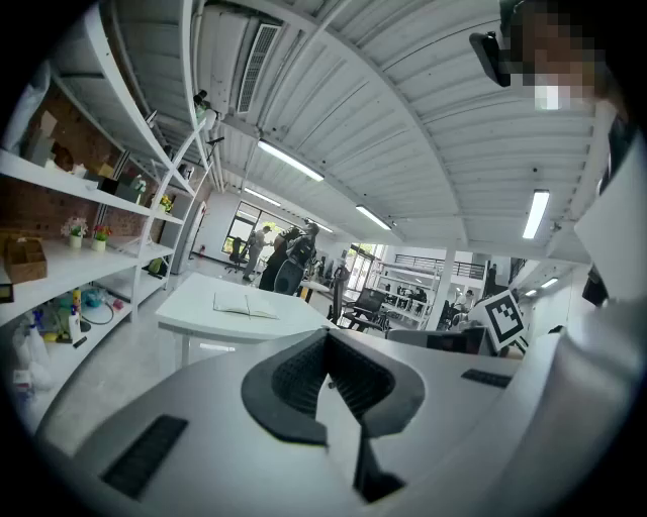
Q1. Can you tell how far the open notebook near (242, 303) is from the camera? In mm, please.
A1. 676 millimeters

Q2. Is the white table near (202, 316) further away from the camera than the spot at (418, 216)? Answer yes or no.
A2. no

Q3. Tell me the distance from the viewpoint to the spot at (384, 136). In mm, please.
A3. 1622 millimeters

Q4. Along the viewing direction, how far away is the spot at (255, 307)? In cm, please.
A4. 67.0 centimeters

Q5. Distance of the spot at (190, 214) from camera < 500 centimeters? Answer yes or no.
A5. yes

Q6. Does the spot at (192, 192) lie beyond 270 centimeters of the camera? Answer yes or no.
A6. no

